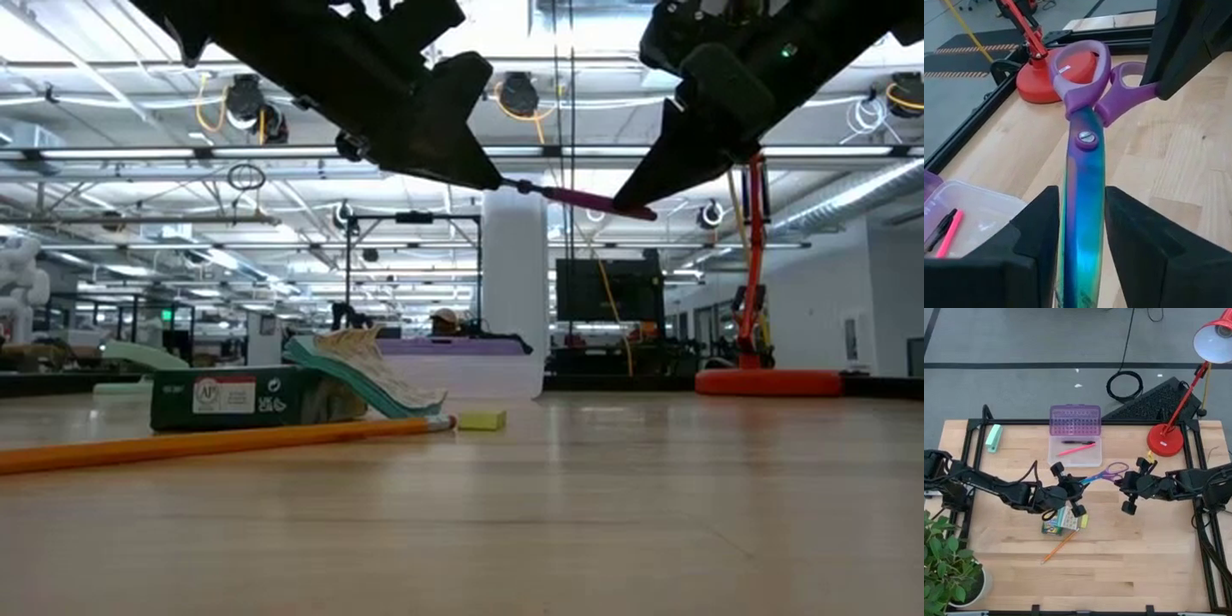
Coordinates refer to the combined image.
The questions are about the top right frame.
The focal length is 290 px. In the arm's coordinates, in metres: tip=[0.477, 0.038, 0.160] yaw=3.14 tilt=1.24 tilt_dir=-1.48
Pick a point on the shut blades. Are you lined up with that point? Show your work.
Shut blades: at (1082, 227)
Where the gripper would land, going straight down: (1083, 200)
Offset right in the image ~ 0.000 m
Offset up in the image ~ -0.019 m
Image right, in the arm's axes = (cos(yaw), sin(yaw)) = (cos(3.14), sin(3.14)) = (-1.000, 0.002)
Image up, in the arm's axes = (-sin(yaw), cos(yaw)) = (-0.002, -1.000)
Move = offset right * image right + offset up * image up = 0.000 * (-1.000, 0.002) + (-0.019) * (-0.002, -1.000) = (0.000, 0.019) m
Target = tip + move = (0.477, 0.038) + (0.000, 0.019) = (0.477, 0.057) m
Distance to move = sqrt(0.000**2 + 0.019**2) = 0.019 m
Lined up (within 0.02 m)? 0.019 < 0.02, so yes
